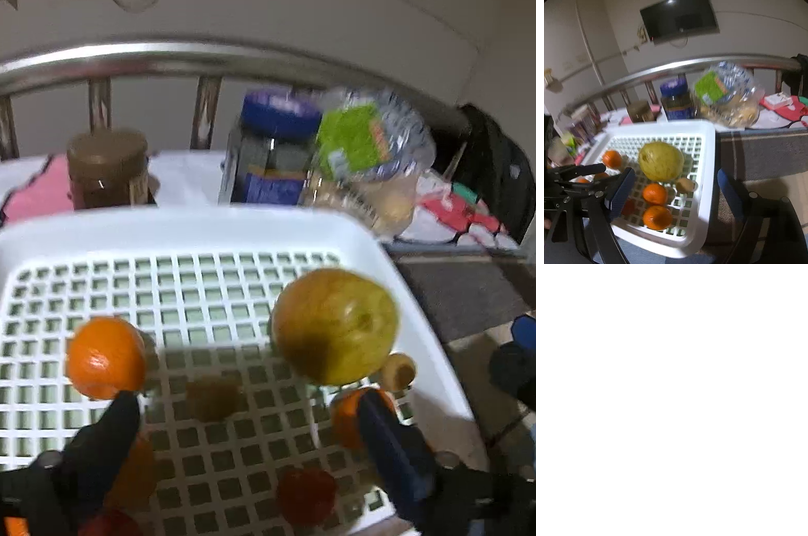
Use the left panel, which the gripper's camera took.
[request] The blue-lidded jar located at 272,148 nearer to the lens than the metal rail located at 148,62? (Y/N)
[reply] Y
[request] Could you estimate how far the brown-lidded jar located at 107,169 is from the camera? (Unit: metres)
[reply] 0.221 m
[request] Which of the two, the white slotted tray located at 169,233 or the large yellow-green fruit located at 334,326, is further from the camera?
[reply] the white slotted tray
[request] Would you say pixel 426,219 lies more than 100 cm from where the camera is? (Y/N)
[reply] N
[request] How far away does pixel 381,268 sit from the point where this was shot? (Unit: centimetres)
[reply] 24.6 cm
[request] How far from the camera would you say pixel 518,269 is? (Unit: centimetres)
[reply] 41.4 cm
